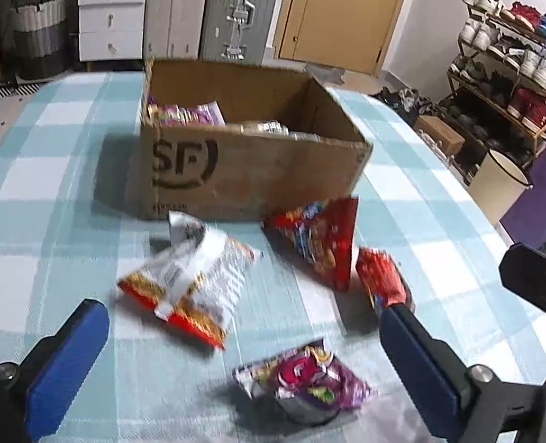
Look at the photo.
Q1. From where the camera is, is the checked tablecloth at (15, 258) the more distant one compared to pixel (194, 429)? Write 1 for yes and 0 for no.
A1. 1

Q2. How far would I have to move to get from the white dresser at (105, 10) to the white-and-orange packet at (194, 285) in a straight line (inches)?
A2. 70.1 inches

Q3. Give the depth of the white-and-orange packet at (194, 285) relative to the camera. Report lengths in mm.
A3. 250 millimetres

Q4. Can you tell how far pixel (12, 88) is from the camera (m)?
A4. 1.368 metres

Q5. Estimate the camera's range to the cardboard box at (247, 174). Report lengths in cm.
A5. 32.0 centimetres

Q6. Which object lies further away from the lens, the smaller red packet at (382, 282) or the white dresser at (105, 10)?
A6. the white dresser

